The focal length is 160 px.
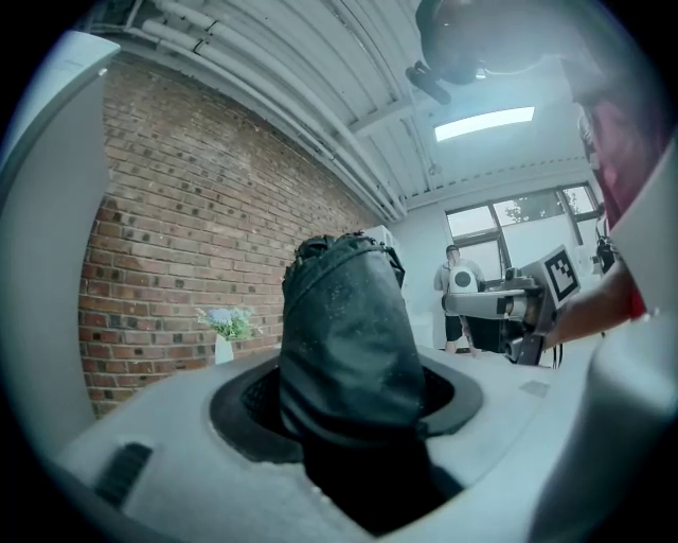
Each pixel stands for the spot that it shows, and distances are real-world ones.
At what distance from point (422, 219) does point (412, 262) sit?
0.869 metres

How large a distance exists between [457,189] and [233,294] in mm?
3477

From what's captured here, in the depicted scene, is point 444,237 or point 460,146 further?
point 444,237

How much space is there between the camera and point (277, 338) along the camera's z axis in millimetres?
885

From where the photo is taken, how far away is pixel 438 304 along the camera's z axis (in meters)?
2.454

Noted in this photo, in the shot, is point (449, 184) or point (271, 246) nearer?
point (271, 246)

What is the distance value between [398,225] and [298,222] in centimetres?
238.4

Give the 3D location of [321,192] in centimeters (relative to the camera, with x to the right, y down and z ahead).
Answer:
(-20.5, -77.5, 148.3)

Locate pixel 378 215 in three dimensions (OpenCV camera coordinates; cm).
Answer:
(67.3, -101.5, 283.0)

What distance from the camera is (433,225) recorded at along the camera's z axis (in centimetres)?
266.8

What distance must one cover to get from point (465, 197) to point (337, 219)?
8.573 ft

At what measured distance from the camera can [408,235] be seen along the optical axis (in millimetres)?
2876

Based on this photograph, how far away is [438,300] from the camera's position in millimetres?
2464

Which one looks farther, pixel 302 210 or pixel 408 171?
pixel 408 171

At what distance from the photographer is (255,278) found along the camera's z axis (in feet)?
2.772

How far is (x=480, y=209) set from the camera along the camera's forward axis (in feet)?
7.853

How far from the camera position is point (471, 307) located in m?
0.158

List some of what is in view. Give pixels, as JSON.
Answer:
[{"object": "umbrella", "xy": [350, 339]}]
